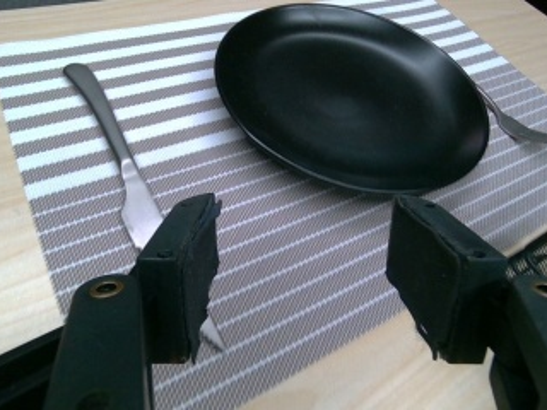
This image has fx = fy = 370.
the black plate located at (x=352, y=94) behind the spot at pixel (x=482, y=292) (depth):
23 cm
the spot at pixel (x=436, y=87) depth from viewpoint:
31 cm
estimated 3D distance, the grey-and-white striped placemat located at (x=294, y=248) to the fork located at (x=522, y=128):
24 cm
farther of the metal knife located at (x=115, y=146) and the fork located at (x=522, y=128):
The fork
